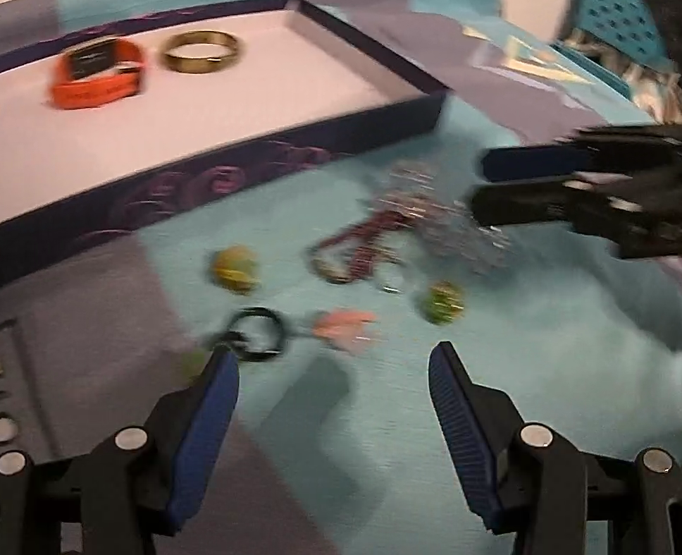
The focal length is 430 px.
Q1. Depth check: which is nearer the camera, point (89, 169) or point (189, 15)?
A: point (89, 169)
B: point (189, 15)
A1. A

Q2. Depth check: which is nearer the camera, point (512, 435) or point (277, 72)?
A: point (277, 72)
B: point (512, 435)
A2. B

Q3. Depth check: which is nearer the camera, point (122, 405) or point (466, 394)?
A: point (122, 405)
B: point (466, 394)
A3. B

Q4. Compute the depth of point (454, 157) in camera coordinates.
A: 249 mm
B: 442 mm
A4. A

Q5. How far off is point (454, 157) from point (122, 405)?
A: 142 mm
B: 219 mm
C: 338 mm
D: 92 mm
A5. B

